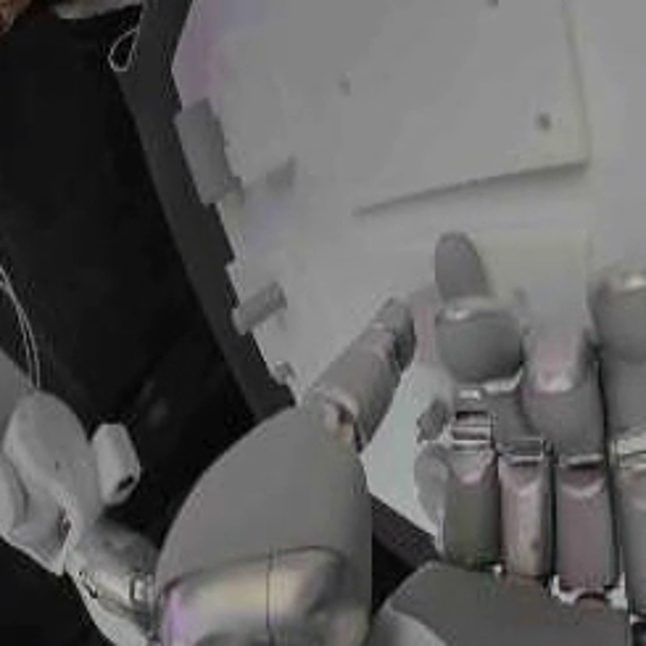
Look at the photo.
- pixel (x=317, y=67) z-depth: 14.7 cm
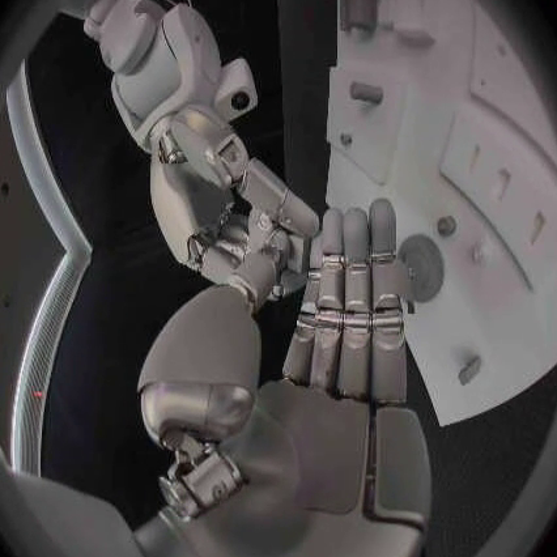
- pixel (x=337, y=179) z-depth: 30.7 cm
